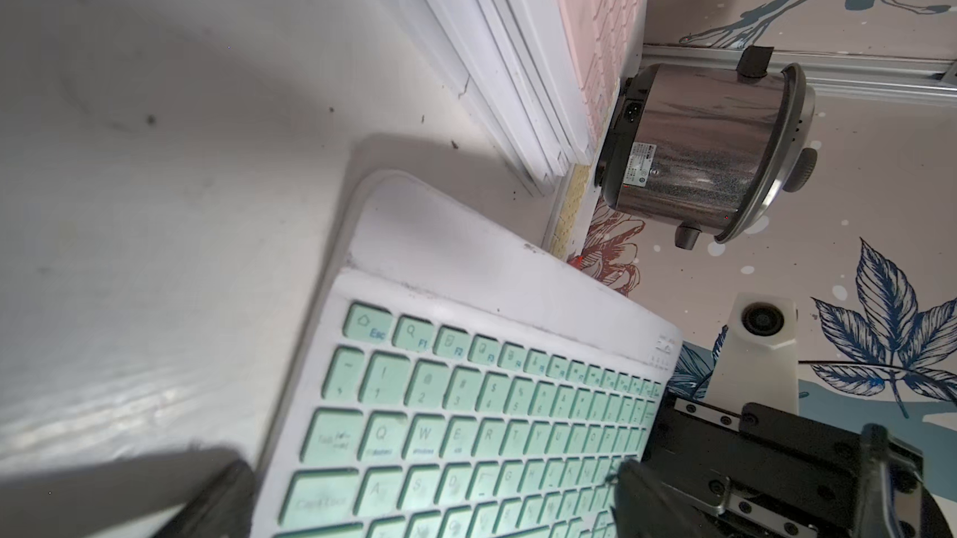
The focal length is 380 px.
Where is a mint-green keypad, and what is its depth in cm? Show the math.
Location: (368, 321)
Edge pixels: (346, 318), (389, 330)
Span in pixels = √((389 - 346)² + (330 - 318)²) = 45 px
True span ≈ 1.3 cm
Distance from the camera = focal length · true span / span in pixels = 380 · 1.3 / 45 = 11.0 cm
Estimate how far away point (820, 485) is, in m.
0.210
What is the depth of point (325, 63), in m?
0.082
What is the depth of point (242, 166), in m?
0.072
